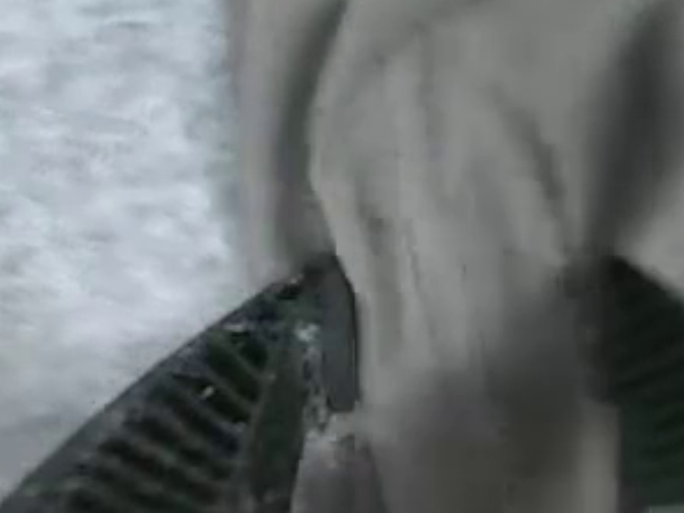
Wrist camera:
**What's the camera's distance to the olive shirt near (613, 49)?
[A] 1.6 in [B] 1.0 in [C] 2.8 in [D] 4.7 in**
[D]

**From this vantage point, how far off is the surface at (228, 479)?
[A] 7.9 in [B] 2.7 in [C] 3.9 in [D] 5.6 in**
[C]

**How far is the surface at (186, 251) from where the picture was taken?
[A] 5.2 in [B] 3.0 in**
[A]

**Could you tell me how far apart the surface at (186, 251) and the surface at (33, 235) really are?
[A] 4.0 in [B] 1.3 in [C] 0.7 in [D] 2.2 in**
[C]

